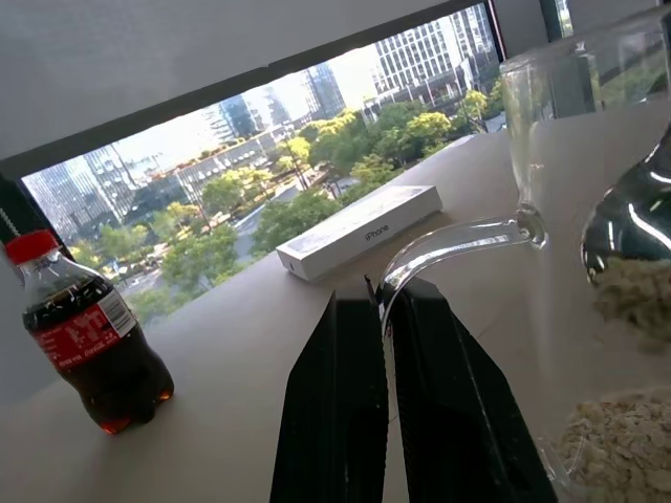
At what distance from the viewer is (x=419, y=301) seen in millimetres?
79

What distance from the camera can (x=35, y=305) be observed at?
27.0 cm

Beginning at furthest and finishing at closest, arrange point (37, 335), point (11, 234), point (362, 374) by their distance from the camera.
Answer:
point (11, 234) → point (37, 335) → point (362, 374)

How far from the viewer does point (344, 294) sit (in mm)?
83

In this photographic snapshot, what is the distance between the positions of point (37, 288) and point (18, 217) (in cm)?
41.6

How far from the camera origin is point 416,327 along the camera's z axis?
73mm

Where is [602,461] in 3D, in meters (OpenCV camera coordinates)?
(0.073, 0.058, 0.113)

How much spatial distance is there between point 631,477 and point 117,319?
0.292 meters

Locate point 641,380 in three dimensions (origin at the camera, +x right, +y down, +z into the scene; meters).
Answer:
(0.093, 0.039, 0.126)

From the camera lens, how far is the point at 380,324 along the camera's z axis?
7.5 cm

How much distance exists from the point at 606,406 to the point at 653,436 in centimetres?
1.3

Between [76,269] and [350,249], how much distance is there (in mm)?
247

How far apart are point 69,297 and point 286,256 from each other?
0.760 ft

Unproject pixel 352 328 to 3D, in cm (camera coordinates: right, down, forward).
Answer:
(0.3, 1.3, 7.4)

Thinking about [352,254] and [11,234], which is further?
[11,234]

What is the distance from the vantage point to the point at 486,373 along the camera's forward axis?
0.067m

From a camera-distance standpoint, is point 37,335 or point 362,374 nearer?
point 362,374

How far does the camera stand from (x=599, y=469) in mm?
112

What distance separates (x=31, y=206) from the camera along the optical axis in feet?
1.962

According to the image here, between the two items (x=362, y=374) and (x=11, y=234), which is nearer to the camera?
(x=362, y=374)

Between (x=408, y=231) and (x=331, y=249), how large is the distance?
0.293 ft

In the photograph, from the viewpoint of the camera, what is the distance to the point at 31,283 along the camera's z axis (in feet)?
0.916

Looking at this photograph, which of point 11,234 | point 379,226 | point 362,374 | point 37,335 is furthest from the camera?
point 11,234
